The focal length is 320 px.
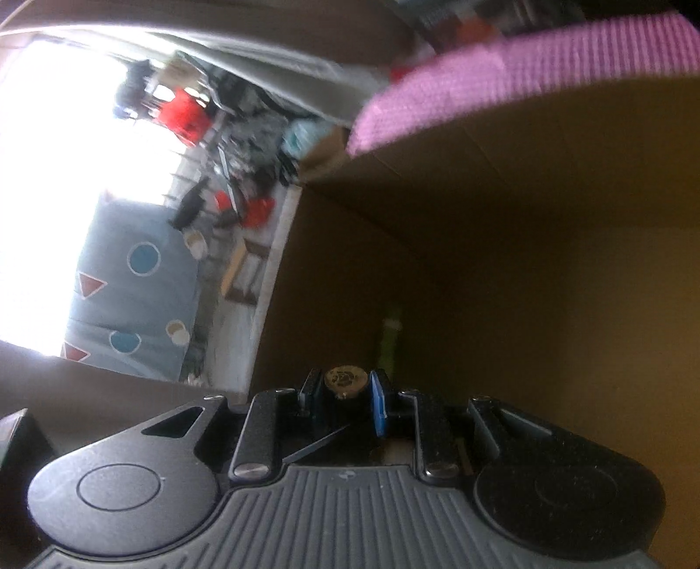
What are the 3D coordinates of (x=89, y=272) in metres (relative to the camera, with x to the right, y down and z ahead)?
(-1.480, -0.147, 1.439)

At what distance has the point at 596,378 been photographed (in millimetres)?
139

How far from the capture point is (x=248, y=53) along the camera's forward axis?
0.78m

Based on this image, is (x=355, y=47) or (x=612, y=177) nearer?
(x=612, y=177)

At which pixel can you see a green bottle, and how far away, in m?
(392, 342), 0.233 m

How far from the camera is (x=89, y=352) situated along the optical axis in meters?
1.46

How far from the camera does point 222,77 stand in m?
1.10

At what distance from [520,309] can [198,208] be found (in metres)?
1.57

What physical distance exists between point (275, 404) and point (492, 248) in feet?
0.60

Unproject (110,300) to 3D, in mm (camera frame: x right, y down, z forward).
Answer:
(-1374, 12, 1527)

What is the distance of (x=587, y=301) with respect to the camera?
0.502ft

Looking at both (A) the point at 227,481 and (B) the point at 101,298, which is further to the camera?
(B) the point at 101,298

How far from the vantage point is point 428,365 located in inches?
8.83

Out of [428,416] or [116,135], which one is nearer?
[428,416]

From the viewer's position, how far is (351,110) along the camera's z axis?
1.06m

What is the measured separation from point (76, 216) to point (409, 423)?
2.10 metres

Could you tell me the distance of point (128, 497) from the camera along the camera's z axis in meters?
0.04

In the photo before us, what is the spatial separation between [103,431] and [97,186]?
146.3 cm
